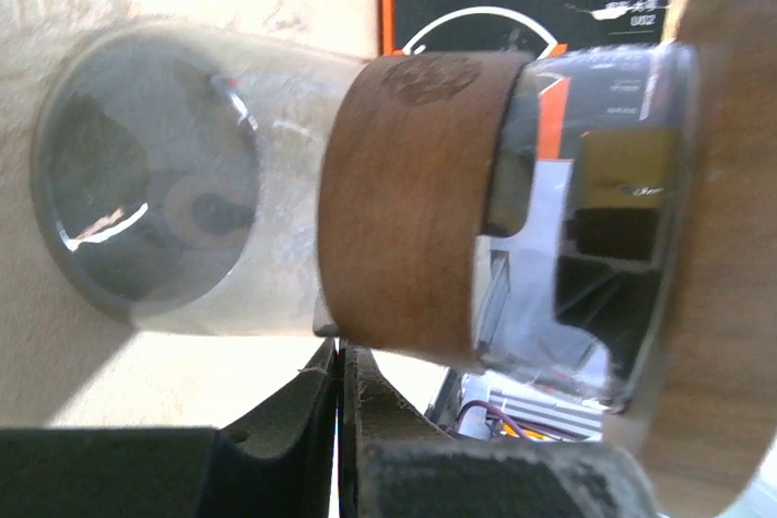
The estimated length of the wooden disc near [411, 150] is 0.06 m.
